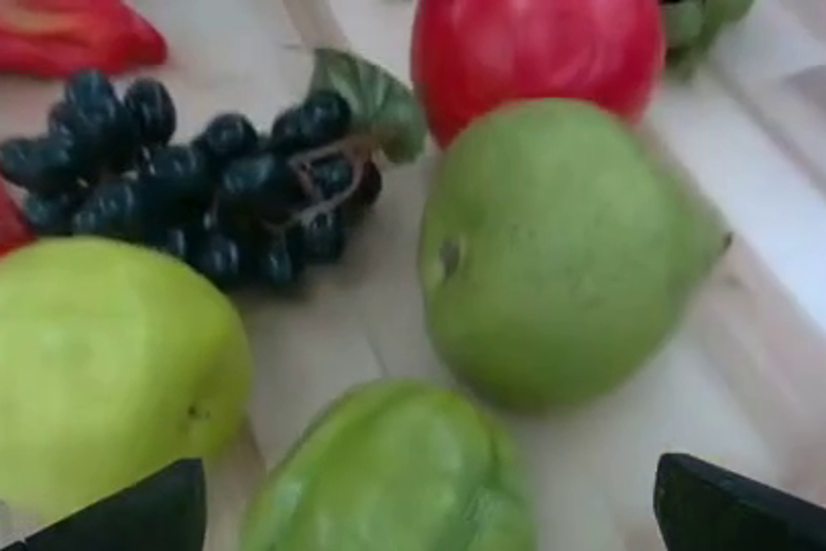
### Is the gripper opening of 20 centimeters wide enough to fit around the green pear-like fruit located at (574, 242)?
Yes.

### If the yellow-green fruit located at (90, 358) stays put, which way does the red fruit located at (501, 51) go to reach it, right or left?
Left.

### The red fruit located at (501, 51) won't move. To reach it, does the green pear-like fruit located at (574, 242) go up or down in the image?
Up.

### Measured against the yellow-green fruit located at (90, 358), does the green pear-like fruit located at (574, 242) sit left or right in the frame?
Right.

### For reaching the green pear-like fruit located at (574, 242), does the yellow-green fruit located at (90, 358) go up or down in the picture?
Up.

